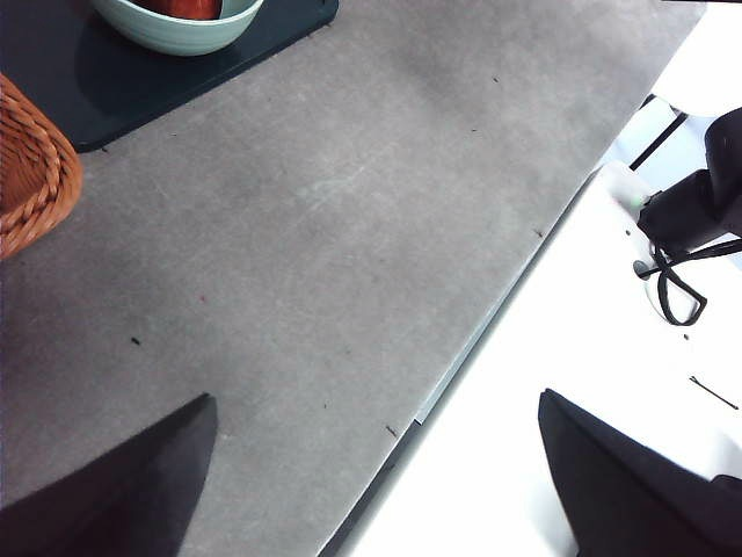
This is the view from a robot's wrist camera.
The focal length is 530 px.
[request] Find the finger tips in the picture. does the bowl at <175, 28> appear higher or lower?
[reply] higher
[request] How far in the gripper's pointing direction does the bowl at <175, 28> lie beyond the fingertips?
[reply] 237 mm
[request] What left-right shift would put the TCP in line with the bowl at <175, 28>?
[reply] 121 mm left
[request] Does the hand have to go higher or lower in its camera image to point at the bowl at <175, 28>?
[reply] up
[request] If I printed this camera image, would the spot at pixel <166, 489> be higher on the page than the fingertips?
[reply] no
